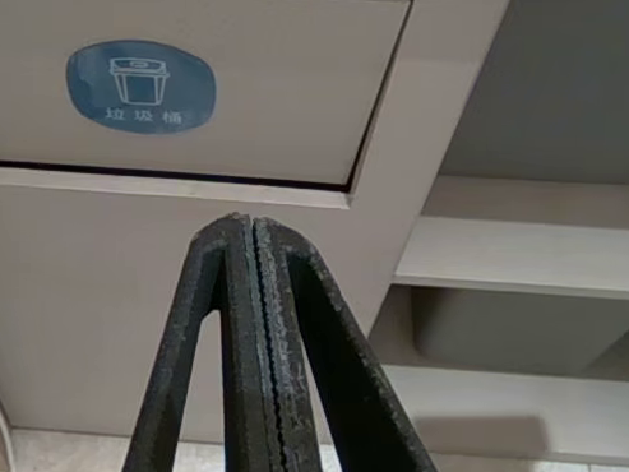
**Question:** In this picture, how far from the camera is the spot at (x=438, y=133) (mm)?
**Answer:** About 590 millimeters from the camera.

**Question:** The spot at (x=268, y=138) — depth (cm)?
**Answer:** I'd estimate 61.0 centimeters.

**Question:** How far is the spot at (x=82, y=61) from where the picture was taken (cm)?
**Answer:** Its depth is about 53.2 centimeters.

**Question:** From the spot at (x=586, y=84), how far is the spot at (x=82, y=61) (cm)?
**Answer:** They're about 41.0 centimeters apart.

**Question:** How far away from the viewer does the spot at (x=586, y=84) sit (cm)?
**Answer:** It's about 72.4 centimeters away.

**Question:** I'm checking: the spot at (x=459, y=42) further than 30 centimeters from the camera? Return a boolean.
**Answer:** true

